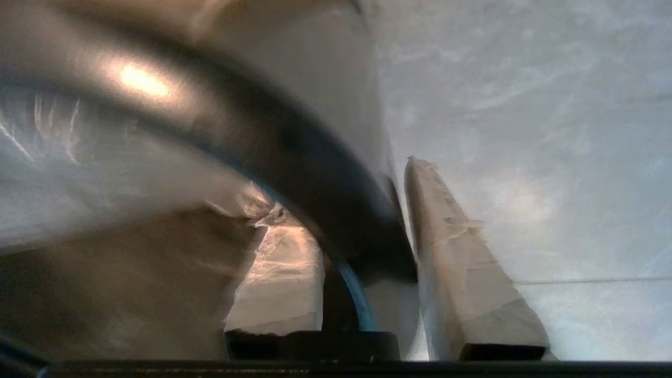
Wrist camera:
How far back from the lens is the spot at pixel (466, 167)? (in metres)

0.464 metres

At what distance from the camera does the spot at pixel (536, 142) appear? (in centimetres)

44.7 centimetres

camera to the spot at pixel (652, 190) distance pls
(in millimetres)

494 millimetres

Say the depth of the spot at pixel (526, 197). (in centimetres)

49.5 centimetres

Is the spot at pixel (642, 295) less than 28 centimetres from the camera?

no

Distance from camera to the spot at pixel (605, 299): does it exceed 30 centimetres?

yes

